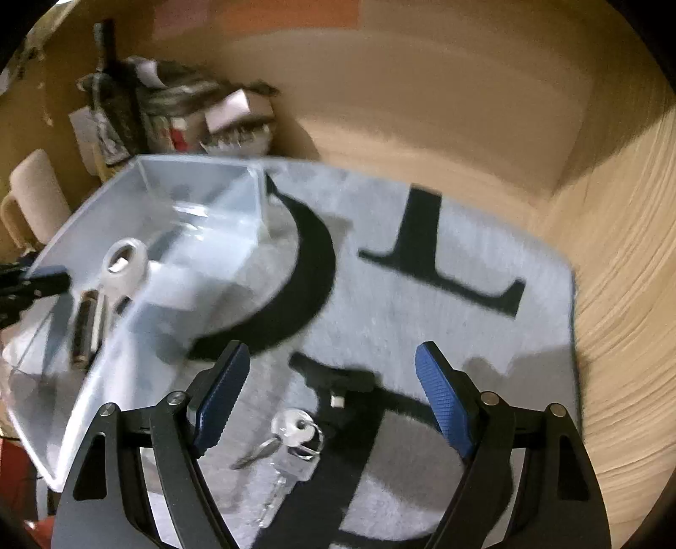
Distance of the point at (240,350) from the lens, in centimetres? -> 9.9 cm
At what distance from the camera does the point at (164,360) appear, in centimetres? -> 15.5 cm
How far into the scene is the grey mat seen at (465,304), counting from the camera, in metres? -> 0.203 m
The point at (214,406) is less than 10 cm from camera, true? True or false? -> true
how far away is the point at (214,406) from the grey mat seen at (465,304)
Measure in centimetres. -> 20.3 cm
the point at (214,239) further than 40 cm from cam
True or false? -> false
